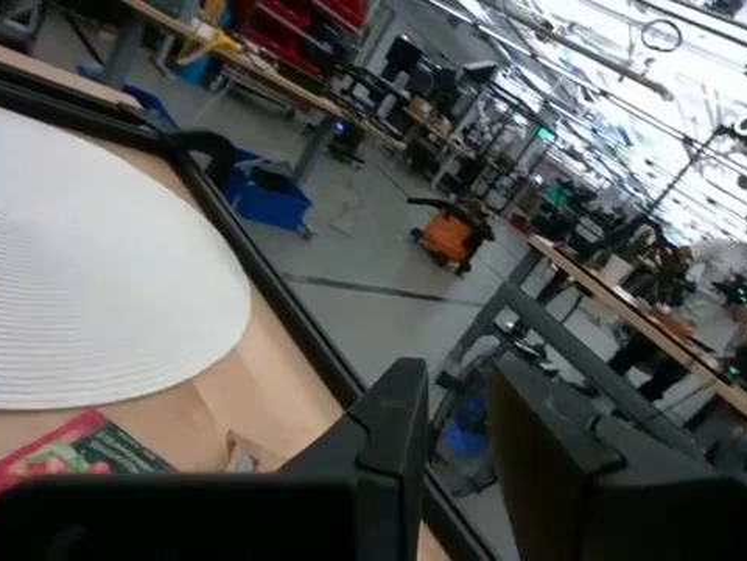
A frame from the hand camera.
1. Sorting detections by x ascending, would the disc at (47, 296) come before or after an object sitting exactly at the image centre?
before
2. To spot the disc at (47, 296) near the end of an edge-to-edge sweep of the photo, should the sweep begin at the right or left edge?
right
